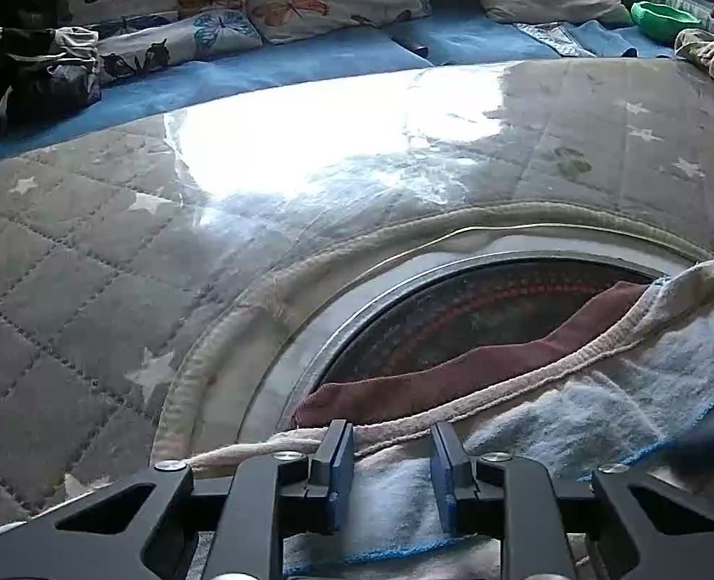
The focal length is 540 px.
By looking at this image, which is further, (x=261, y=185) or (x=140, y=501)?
(x=261, y=185)

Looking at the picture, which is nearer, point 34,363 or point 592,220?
point 34,363

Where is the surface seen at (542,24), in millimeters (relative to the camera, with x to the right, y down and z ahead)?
(626, -926, 1605)

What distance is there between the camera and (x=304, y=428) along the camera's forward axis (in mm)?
174

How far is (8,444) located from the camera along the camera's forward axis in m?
0.170

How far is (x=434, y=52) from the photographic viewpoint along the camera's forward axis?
4.430 feet

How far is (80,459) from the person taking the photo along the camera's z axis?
169 millimetres

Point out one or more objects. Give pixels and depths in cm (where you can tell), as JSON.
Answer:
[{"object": "grey quilted star mat", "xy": [98, 246], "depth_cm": 25.5}, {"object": "fuzzy garment", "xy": [617, 403], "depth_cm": 17.1}, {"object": "cream ring", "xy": [496, 295]}]

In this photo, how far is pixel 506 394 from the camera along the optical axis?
0.580 ft

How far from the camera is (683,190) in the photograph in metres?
0.287

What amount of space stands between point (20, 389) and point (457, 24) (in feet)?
5.561

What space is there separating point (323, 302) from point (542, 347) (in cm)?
9.2

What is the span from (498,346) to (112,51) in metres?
1.489

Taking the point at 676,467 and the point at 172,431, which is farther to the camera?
the point at 172,431

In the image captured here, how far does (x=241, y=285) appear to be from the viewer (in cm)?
23.2

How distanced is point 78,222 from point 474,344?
22.1 centimetres

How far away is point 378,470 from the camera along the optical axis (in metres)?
0.158

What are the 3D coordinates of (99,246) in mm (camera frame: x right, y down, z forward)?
(-134, -23, 253)
